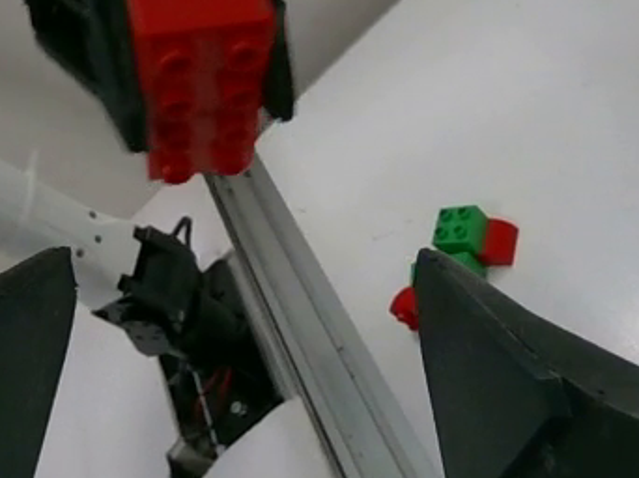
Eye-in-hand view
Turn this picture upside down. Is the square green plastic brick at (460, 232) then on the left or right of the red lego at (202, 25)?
left
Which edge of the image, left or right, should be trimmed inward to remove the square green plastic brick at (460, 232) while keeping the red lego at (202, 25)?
right
